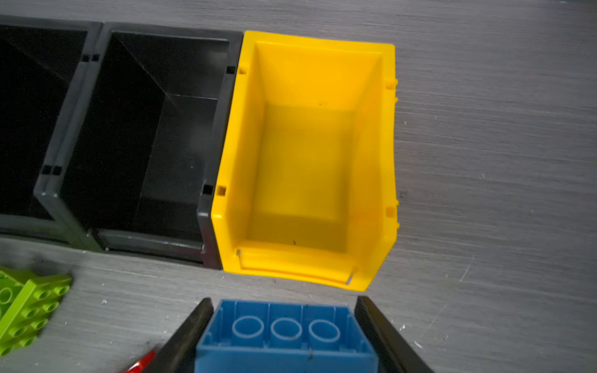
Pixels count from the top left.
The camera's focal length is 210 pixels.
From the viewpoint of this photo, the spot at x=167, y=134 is 235 mm away.
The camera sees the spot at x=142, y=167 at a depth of 221 mm.
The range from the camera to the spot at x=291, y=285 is 202 mm.
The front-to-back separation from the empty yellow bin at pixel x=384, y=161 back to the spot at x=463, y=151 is 82 mm.
